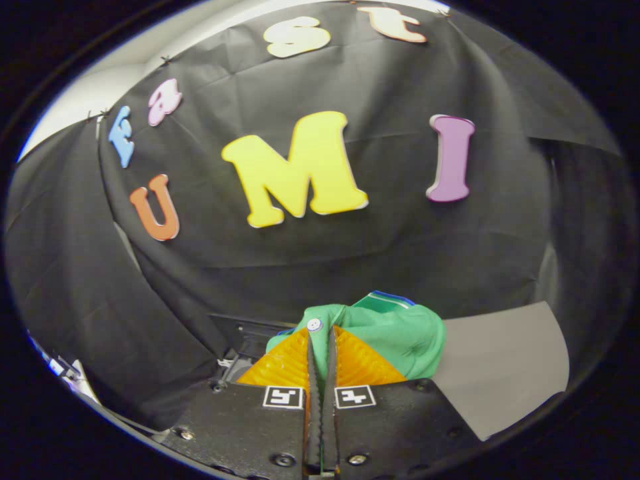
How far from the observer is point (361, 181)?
524 millimetres

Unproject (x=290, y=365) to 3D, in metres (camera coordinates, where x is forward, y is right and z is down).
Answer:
(0.086, -0.015, 0.069)

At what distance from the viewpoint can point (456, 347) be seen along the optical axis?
0.477 m

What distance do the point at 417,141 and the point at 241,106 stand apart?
0.489 meters

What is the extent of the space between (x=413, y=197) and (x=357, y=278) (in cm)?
34.5

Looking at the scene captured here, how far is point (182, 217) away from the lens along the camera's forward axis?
0.689 meters

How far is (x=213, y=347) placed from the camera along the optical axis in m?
1.118

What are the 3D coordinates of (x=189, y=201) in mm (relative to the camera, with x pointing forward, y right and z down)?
(650, -464, -157)

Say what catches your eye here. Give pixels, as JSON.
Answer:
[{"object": "green cloth", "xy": [405, 333]}]

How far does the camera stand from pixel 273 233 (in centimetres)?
64.8

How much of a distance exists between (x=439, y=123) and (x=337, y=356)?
0.589 metres

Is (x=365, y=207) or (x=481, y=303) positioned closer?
(x=365, y=207)

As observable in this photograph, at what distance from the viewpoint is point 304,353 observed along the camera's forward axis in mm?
98

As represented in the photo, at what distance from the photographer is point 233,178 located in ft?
1.895

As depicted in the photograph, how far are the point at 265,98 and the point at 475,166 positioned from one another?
609 mm

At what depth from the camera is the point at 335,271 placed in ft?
2.256

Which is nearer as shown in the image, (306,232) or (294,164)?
(294,164)

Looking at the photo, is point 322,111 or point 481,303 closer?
point 322,111
